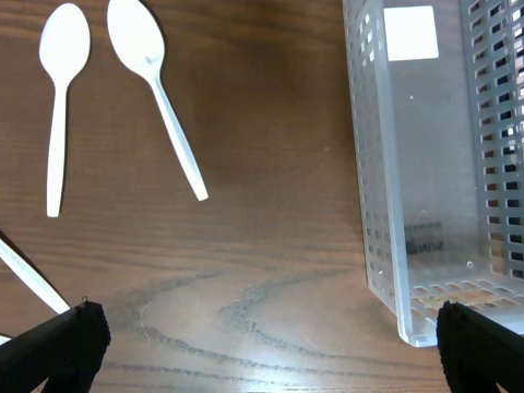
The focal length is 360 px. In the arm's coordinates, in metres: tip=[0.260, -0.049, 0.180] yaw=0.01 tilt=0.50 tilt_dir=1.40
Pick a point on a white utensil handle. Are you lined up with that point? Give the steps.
White utensil handle: at (21, 268)
Spot straight below the gripper: (244, 248)
Error right in the image ~ -0.174 m
Error up in the image ~ -0.015 m
Image right, in the arm's axes = (cos(yaw), sin(yaw)) = (cos(0.01), sin(0.01)) = (1.000, 0.010)
Image up, in the arm's axes = (-sin(yaw), cos(yaw)) = (-0.010, 1.000)
Move = error right * image right + error up * image up = -0.174 * (1.000, 0.010) + (-0.015) * (-0.010, 1.000) = (-0.174, -0.017) m
Goal = tip + move = (0.260, -0.049) + (-0.174, -0.017) = (0.086, -0.066) m
Length of the move = sqrt((-0.174)**2 + (-0.017)**2) = 0.175 m
Lined up (within 0.02 m)? 0.175 >= 0.02, so no
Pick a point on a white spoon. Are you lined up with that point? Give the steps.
White spoon: at (132, 27)
Spot straight below the gripper: (244, 248)
Error right in the image ~ -0.090 m
Error up in the image ~ 0.176 m
Image right, in the arm's axes = (cos(yaw), sin(yaw)) = (cos(0.01), sin(0.01)) = (1.000, 0.010)
Image up, in the arm's axes = (-sin(yaw), cos(yaw)) = (-0.010, 1.000)
Move = error right * image right + error up * image up = -0.090 * (1.000, 0.010) + 0.176 * (-0.010, 1.000) = (-0.092, 0.175) m
Goal = tip + move = (0.260, -0.049) + (-0.092, 0.175) = (0.168, 0.126) m
Length of the move = sqrt((-0.092)**2 + 0.175**2) = 0.198 m
Lined up (within 0.02 m)? 0.198 >= 0.02, so no
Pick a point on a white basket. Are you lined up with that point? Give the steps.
White basket: at (477, 194)
Spot straight below the gripper: (244, 248)
Error right in the image ~ 0.199 m
Error up in the image ~ 0.046 m
Image right, in the arm's axes = (cos(yaw), sin(yaw)) = (cos(0.01), sin(0.01)) = (1.000, 0.010)
Image up, in the arm's axes = (-sin(yaw), cos(yaw)) = (-0.010, 1.000)
Move = error right * image right + error up * image up = 0.199 * (1.000, 0.010) + 0.046 * (-0.010, 1.000) = (0.199, 0.048) m
Goal = tip + move = (0.260, -0.049) + (0.199, 0.048) = (0.459, -0.001) m
Length of the move = sqrt(0.199**2 + 0.048**2) = 0.205 m
Lined up (within 0.02 m)? 0.205 >= 0.02, so no
